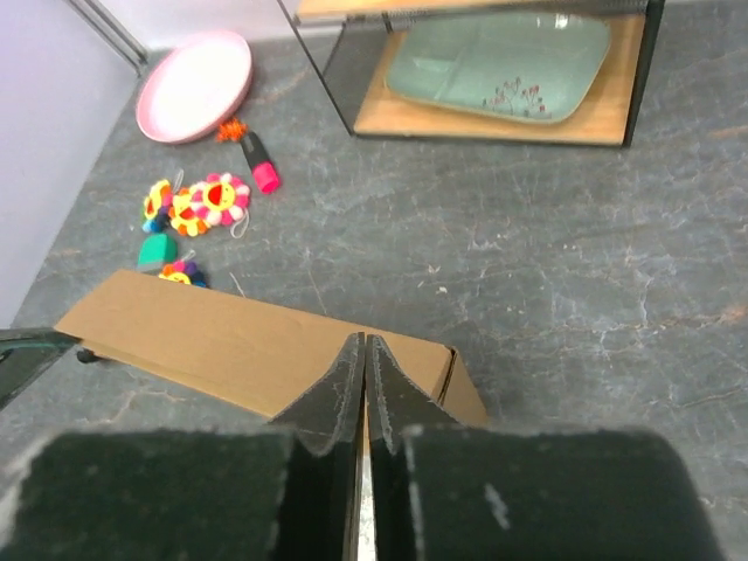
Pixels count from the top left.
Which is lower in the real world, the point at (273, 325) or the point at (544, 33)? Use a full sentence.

Of the point at (273, 325) and the point at (544, 33), the point at (544, 33) is lower.

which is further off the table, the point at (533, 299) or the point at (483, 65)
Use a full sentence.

The one that's higher is the point at (483, 65).

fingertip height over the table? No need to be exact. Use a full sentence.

The fingertips are 27 centimetres off the table.

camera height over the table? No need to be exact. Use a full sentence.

The camera is 40 centimetres above the table.

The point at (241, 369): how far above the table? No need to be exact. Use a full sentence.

The point at (241, 369) is 19 centimetres above the table.

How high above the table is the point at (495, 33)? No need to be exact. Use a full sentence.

Relative to the table, the height of the point at (495, 33) is 3 centimetres.

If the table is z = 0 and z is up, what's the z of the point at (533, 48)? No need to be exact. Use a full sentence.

Relative to the table, the height of the point at (533, 48) is 3 centimetres.

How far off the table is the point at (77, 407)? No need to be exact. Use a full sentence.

Measured up from the table, the point at (77, 407) is at 0 centimetres.

